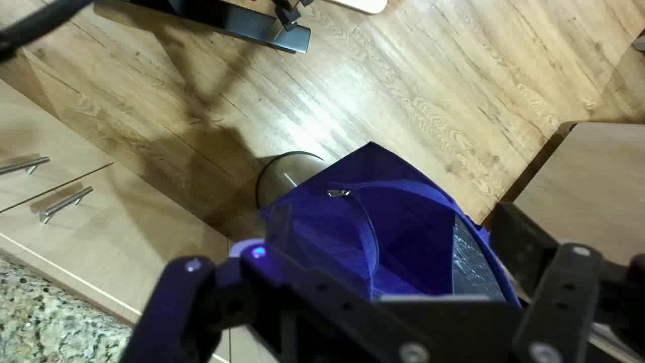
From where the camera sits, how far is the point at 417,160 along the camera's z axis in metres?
1.49

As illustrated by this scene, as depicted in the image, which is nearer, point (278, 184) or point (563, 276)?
point (563, 276)

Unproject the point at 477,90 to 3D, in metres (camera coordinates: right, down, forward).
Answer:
(0.619, -0.373, 1.501)

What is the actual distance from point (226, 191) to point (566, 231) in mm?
1260

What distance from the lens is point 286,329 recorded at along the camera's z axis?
97 mm

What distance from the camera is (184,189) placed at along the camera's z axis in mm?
1247

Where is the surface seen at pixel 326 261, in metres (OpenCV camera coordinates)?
(0.001, 0.085, 0.397)

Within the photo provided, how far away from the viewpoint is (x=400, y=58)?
138.7 centimetres

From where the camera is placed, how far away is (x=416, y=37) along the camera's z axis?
4.545 ft

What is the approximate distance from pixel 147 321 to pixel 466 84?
158.2 centimetres

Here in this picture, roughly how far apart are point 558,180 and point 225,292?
1.74 metres

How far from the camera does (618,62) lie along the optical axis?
1.65m

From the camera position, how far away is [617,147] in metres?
1.43

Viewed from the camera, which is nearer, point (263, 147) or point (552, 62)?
point (263, 147)

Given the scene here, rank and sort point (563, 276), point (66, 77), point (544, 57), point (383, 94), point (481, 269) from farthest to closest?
point (544, 57), point (383, 94), point (66, 77), point (481, 269), point (563, 276)

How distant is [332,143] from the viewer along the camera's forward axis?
138.0cm

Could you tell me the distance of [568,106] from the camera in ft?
5.37

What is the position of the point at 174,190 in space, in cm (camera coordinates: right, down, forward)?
(-50.4, 2.7, 123.6)

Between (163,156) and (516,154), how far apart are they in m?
1.42

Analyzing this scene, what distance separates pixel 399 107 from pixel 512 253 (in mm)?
1339

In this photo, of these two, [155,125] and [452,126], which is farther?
[452,126]

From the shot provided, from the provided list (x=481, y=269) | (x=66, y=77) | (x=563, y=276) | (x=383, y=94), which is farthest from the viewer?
(x=383, y=94)

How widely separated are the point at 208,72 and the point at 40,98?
19.09 inches
